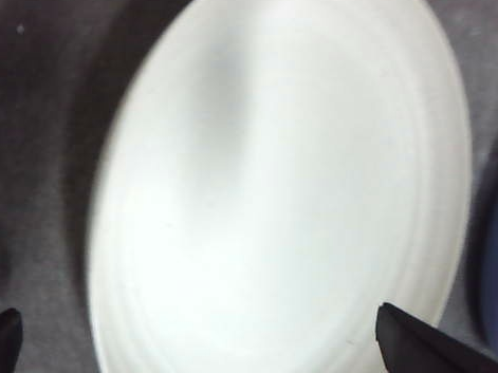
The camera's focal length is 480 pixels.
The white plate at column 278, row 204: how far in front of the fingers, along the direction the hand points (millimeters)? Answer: 79 millimeters.
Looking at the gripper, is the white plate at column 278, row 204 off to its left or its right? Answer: Easy: right.
